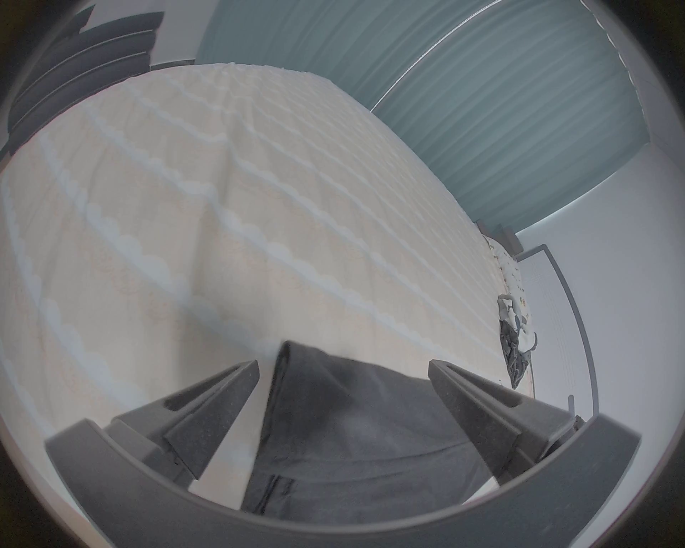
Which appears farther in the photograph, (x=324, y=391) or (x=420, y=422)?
(x=420, y=422)

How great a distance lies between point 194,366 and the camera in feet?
0.295

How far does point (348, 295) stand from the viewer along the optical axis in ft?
0.621

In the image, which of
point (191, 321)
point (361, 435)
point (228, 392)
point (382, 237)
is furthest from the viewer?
point (382, 237)

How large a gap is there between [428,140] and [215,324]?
5.144 ft

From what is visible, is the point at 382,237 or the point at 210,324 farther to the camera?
the point at 382,237

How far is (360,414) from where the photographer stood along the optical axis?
134 millimetres

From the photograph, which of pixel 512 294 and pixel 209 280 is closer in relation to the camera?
pixel 209 280

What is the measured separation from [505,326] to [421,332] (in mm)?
602

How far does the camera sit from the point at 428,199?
1.816 ft

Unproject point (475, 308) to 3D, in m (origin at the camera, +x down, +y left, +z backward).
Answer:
(0.092, -0.359, -0.427)

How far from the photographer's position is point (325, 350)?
0.151 metres

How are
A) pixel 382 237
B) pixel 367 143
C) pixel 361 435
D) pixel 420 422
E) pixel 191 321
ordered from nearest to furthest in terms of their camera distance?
pixel 191 321 → pixel 361 435 → pixel 420 422 → pixel 382 237 → pixel 367 143

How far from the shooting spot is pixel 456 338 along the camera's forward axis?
297 millimetres

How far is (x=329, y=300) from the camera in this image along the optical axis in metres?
0.174

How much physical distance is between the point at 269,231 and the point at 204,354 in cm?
11.6

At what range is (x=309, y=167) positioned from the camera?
0.788 ft

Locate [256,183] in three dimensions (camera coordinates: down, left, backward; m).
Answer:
(-0.097, 0.091, -0.175)

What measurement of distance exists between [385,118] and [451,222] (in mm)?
999

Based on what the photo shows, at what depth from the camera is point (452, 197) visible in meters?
0.943

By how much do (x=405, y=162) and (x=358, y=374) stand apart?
27.96 inches

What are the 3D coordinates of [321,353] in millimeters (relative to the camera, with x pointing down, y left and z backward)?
(65, 17, -145)

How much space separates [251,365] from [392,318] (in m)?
0.170
